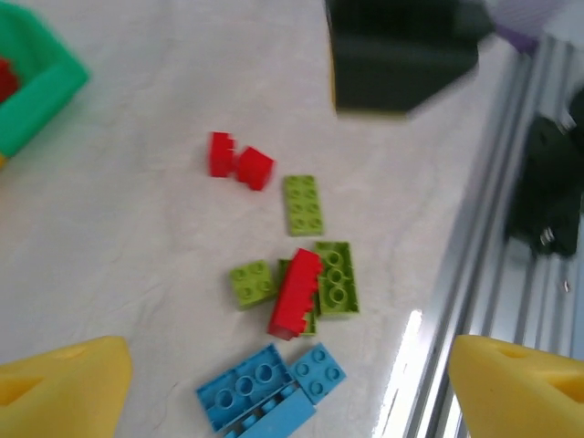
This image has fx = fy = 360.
**Question:** Taking the top-left corner as the origin, which would have the minimum y pixel coordinate, the blue brick at (317, 373) or the red lego at (301, 280)?
**Answer:** the red lego

**Question:** In top-left-origin pixel coordinates, is the y of the red lego at (301, 280) minus the y of the blue brick at (317, 373) negative or positive?
**Answer:** negative

